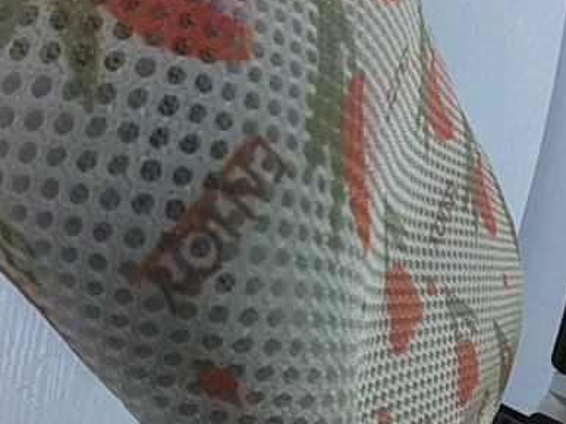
dist the laundry bag seen at [213, 144] to point [530, 0]? Tell me briefly. -> Roughly 19.8 in in a straight line.
How far is the laundry bag seen at [213, 144] from me, looking through this camera? Tell me briefly. -> Approximately 2.2 in.
Depth of point [3, 313] from the viewer? Tell me briefly. -> 5.5 in from the camera.
